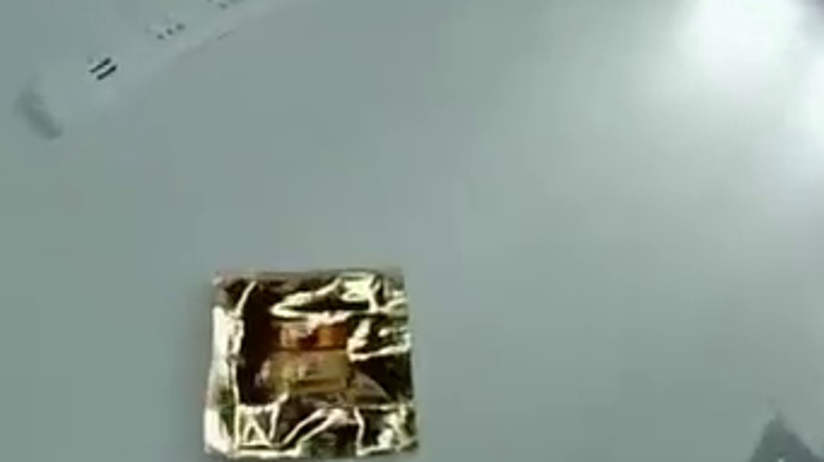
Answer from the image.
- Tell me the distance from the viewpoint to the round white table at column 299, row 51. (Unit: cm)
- 22.9 cm.
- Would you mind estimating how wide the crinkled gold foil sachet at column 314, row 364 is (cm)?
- 6.4 cm.
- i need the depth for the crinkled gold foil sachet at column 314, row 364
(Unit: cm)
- 15.6 cm.
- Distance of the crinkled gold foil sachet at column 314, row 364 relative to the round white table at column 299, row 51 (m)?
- 0.158 m.
